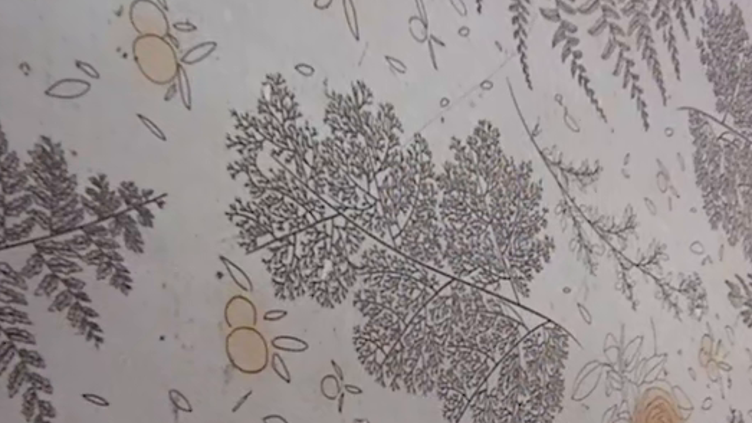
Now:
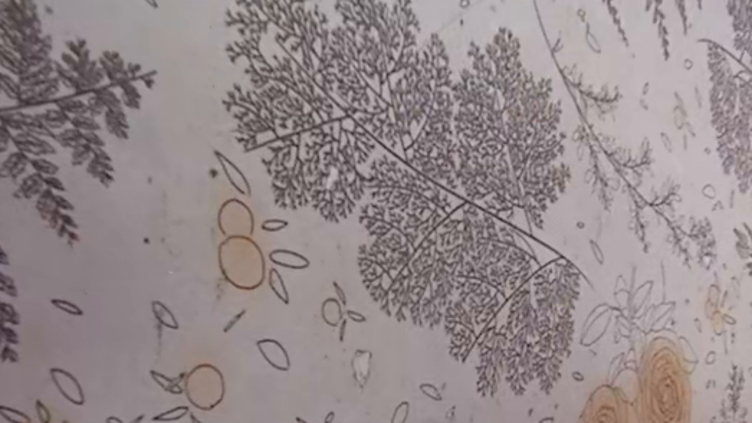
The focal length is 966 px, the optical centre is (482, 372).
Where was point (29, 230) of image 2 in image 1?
[62, 338]
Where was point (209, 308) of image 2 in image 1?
[219, 392]
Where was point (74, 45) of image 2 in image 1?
[95, 179]
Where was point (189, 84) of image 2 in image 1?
[195, 201]
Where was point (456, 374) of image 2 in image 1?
out of view
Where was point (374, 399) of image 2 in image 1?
out of view
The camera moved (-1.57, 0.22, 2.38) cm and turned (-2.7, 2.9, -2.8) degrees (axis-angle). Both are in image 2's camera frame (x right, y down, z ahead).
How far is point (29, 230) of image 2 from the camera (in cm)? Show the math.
Match in image 1: (62, 338)
Lens distortion: small, but non-square pixels can throw off triangulation
Estimated depth ≈ 14.9 cm
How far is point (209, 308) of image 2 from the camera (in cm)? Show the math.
Match in image 1: (219, 392)
Lens distortion: small
Without the rotation = (219, 392) rotated by (2.7, -2.9, 2.8) degrees = (166, 332)
Parallax in x = 166 − 209 = -43 px
Pixels from centre = 166 − 482 = -316 px
Depth = (focal length × move right − pixels from centre × move ahead) ÷ parallax = (966 × (-1.57) − (-316) × 2.38) ÷ (-43) = (-1516.62 − (-752.08)) ÷ (-43) = -764.54 ÷ (-43) = 17.8 cm
